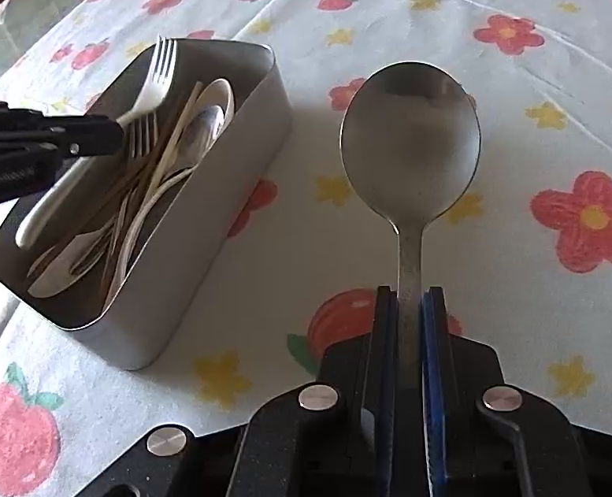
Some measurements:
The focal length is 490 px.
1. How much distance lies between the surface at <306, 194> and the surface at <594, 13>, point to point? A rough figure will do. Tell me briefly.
From the surface at <306, 194> to the surface at <594, 13> it is 29 cm.
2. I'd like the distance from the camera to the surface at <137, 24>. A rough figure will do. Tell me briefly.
The surface at <137, 24> lies at roughly 47 cm from the camera.
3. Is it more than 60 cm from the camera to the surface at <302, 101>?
Nope
